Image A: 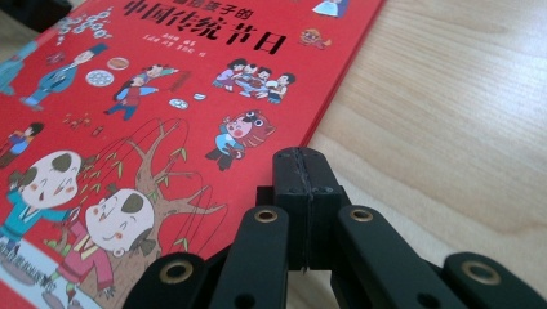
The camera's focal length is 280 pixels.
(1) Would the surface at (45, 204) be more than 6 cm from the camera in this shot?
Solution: yes
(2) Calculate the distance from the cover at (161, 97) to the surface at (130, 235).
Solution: around 6.7 cm
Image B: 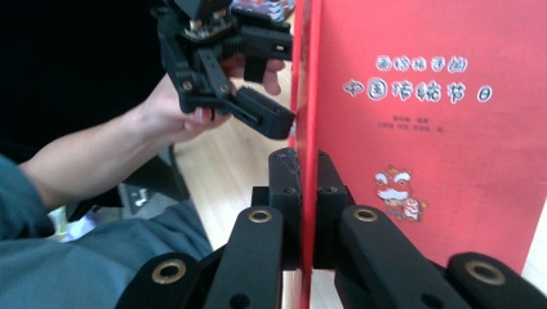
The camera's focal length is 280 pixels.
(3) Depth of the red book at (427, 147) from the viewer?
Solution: around 20.3 cm
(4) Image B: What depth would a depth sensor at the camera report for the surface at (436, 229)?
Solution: around 21.2 cm
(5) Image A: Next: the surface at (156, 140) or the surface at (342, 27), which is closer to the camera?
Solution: the surface at (156, 140)
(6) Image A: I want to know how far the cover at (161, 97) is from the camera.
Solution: around 13.3 cm
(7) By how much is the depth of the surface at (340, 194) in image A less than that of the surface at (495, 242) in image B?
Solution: 13.5 cm
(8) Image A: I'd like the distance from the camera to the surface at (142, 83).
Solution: around 13.7 cm
